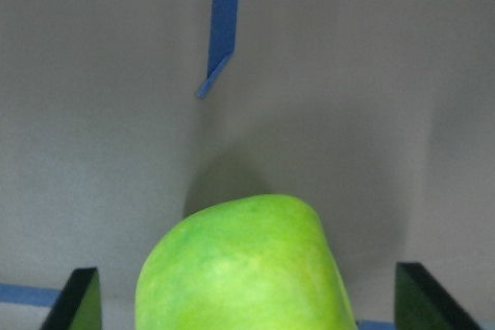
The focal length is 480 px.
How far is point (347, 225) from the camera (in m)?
0.202
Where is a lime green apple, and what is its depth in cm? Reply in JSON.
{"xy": [242, 278], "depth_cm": 14.0}
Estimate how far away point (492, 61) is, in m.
0.181
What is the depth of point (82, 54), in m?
0.192
